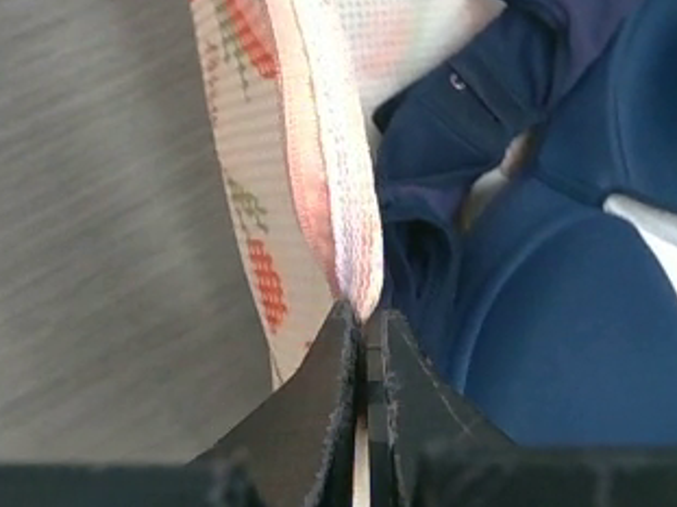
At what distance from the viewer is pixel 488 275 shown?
0.898 feet

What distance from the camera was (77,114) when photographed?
28.9cm

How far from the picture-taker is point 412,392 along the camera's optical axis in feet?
0.34

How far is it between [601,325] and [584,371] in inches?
0.65

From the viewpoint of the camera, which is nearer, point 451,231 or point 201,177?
point 451,231

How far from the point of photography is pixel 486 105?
292mm

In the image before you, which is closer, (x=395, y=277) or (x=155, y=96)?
(x=395, y=277)

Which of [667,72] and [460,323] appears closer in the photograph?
[460,323]

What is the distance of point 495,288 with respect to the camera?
272mm

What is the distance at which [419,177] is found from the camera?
281 mm

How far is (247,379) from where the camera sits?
288 mm

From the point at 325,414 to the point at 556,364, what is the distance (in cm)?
19.3

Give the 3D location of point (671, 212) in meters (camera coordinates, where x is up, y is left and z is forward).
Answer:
(0.015, -0.120, 0.301)

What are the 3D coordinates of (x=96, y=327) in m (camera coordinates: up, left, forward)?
(-0.024, 0.077, 0.281)

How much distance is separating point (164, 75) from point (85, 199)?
0.05 metres

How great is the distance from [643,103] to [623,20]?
0.102ft

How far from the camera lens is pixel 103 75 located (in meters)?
0.29

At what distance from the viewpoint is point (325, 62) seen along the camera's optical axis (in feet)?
0.51

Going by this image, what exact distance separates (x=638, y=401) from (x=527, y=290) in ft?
0.18

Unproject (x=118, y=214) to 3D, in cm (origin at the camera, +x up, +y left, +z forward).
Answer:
(1.3, 7.2, 28.7)

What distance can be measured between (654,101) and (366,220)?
7.36 inches
